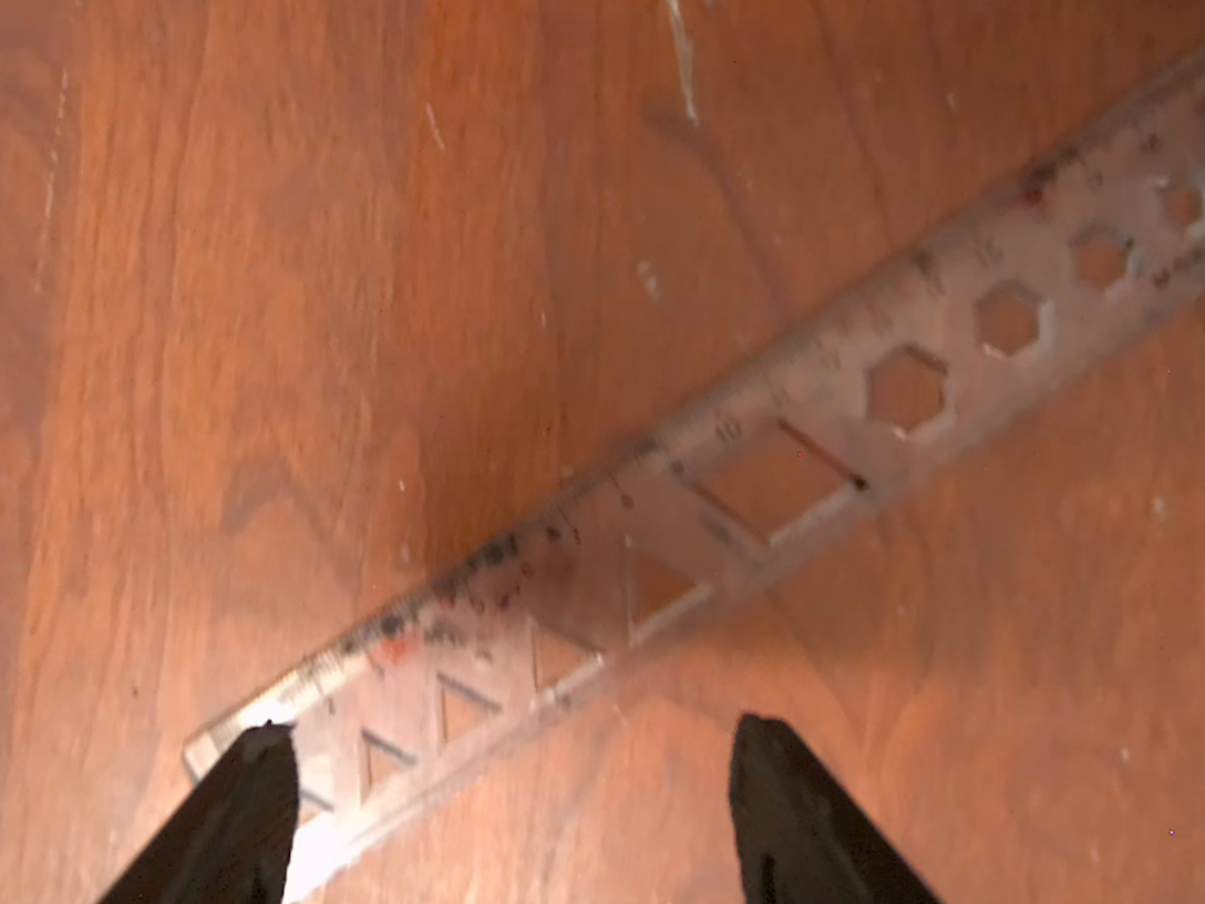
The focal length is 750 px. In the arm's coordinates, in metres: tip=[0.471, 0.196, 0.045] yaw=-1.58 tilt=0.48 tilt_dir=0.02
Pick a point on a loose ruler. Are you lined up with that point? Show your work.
Loose ruler: at (586, 550)
Going straight down, the gripper lands at: (533, 672)
Gap right in the image ≈ 0.009 m
Gap up in the image ≈ 0.019 m
Image right, in the arm's axes = (cos(yaw), sin(yaw)) = (cos(-1.58), sin(-1.58)) = (-0.009, -1.000)
Image up, in the arm's axes = (-sin(yaw), cos(yaw)) = (1.000, -0.009)
Move = gap right × image right + gap up × image up = 0.009 × (-0.009, -1.000) + 0.019 × (1.000, -0.009) = (0.019, -0.009) m
Target = tip + move = (0.471, 0.196) + (0.019, -0.009) = (0.490, 0.187) m
Length of the move = √(0.019² + (-0.009)²) = 0.021 m
Lined up (within 0.02 m)? 0.021 ≥ 0.02, so no
